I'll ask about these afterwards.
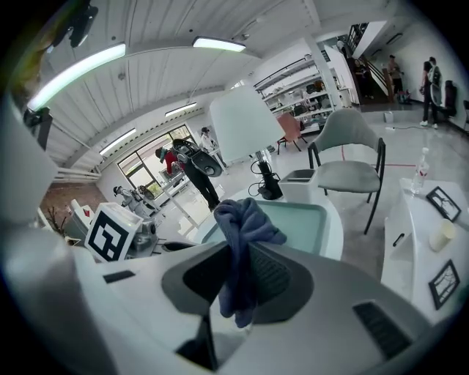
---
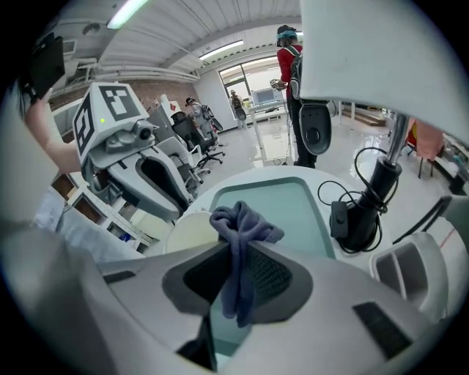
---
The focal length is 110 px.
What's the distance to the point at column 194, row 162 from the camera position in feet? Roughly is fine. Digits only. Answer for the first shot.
5

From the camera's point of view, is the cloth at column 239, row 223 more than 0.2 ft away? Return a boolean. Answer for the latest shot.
true

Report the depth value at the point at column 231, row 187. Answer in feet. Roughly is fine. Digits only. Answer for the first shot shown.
8

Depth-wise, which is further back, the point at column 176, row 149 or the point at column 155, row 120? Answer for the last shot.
point at column 155, row 120

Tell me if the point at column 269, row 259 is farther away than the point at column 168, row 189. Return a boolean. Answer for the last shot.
false

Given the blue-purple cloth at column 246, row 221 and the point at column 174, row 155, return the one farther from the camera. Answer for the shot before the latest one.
point at column 174, row 155

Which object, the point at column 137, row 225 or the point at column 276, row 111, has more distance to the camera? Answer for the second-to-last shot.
point at column 276, row 111

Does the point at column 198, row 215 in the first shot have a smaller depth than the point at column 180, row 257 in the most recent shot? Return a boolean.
false

